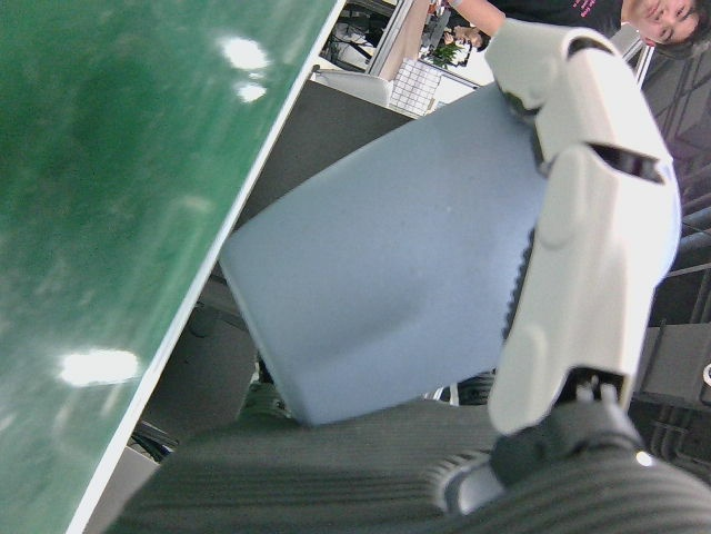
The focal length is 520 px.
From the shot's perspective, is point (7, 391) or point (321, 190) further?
point (7, 391)

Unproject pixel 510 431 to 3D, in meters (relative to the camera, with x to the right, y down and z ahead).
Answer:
(0.022, 0.023, 0.075)

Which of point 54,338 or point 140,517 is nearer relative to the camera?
point 140,517

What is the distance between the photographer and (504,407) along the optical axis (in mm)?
78

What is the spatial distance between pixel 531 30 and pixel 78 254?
18.2 cm

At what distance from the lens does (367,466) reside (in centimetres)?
8.1

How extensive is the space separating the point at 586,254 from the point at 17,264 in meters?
0.194

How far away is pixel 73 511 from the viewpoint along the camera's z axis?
242 mm

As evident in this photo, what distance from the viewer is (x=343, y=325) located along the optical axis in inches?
4.46

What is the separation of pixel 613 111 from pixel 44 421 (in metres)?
0.233

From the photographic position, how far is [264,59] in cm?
26.2

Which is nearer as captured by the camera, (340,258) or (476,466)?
(476,466)

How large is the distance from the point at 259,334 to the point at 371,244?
32 mm

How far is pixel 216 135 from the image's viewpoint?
0.247 m

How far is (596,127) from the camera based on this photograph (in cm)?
8.2

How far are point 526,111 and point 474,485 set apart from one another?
7.0cm

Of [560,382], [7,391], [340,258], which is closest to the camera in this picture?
[560,382]

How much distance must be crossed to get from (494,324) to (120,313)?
178 mm

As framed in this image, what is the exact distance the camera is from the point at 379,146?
120mm

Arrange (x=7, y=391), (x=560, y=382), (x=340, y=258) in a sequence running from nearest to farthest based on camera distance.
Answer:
(x=560, y=382) < (x=340, y=258) < (x=7, y=391)

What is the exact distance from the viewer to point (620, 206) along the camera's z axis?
2.93 inches

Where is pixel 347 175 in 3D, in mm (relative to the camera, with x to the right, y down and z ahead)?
(-2, -22, 118)

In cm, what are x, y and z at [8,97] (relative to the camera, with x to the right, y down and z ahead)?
(-11.9, -5.9, 17.4)
